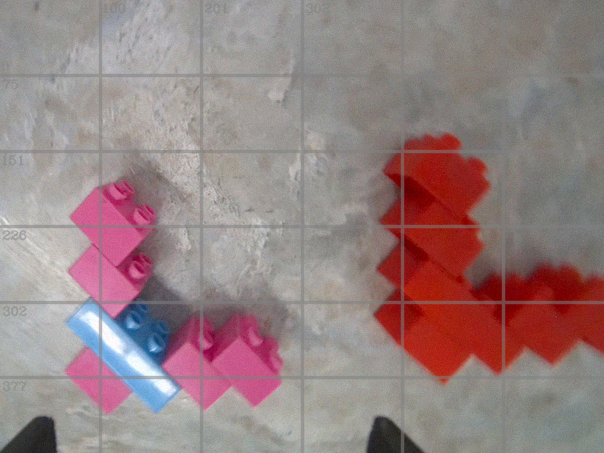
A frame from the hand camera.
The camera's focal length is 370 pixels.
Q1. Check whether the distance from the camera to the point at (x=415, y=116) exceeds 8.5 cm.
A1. yes

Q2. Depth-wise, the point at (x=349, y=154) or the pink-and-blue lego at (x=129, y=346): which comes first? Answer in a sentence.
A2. Between the point at (x=349, y=154) and the pink-and-blue lego at (x=129, y=346), the one closer to the camera is the pink-and-blue lego at (x=129, y=346).

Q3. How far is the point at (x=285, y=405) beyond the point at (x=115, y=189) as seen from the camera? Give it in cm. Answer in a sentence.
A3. Compared with the point at (x=115, y=189), the point at (x=285, y=405) is farther from the lens by 5.8 cm.

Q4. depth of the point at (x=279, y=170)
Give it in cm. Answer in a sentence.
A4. The distance from the camera to the point at (x=279, y=170) comes out to 20.0 cm.

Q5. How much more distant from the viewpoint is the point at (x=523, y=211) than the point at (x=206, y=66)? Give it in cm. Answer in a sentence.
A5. Depth-wise, the point at (x=523, y=211) exceeds the point at (x=206, y=66) by 4.4 cm.

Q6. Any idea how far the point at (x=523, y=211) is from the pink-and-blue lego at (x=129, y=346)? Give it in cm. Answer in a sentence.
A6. As the crow flies, the point at (x=523, y=211) to the pink-and-blue lego at (x=129, y=346) is 21.4 cm.

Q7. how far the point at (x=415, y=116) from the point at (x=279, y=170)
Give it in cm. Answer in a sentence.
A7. The distance of the point at (x=415, y=116) from the point at (x=279, y=170) is about 7.3 cm.

